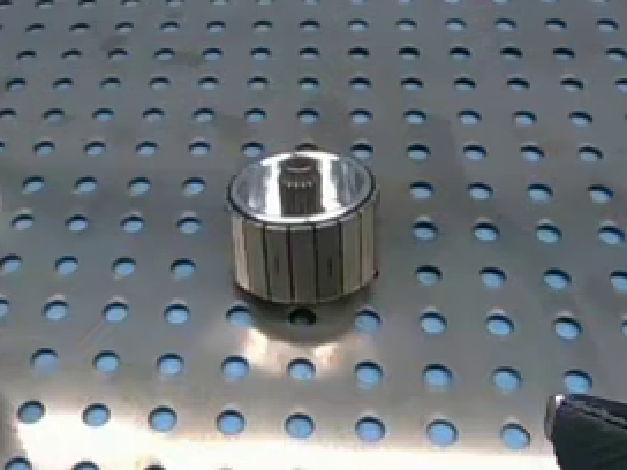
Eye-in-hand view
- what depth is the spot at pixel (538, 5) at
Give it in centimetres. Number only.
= 35
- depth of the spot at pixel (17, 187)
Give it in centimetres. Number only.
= 27
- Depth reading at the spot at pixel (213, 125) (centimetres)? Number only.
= 30
